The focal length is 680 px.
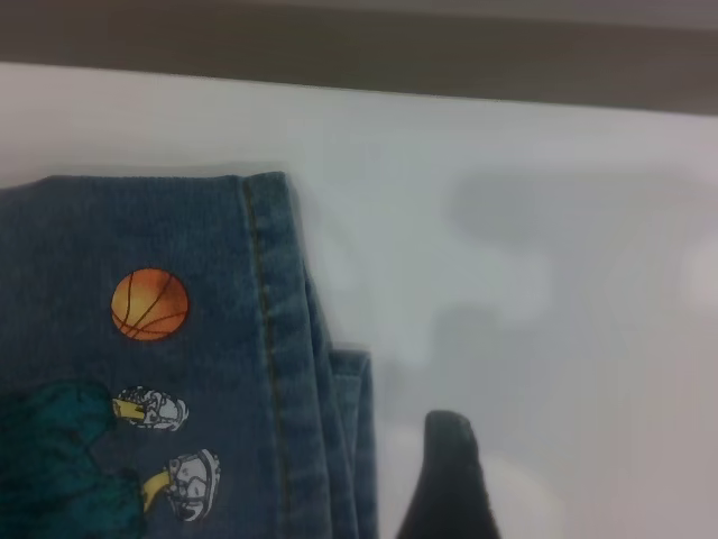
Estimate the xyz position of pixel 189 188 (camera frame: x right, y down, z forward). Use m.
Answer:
(-0.068, -0.036, 0.281)

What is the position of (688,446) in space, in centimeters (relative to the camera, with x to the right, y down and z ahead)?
(13.7, 7.0, 28.1)

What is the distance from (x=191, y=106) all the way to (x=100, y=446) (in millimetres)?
148

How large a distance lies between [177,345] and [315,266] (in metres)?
0.067

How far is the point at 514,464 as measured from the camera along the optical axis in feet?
0.932

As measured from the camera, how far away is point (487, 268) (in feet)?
0.951

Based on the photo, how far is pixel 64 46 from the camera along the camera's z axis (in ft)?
1.034

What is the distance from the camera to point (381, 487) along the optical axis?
11.31 inches

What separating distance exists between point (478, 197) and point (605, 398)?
3.88 inches

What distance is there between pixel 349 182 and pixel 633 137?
12.2 cm

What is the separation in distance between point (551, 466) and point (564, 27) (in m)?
0.191

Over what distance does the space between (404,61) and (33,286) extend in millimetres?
183

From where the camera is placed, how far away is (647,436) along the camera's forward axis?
0.926 ft

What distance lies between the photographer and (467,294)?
0.950ft

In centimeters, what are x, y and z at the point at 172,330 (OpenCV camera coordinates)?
(-7.0, 2.1, 26.4)

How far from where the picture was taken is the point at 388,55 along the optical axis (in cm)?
31.0

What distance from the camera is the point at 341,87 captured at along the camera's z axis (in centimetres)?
30.9

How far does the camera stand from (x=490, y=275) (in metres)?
0.290
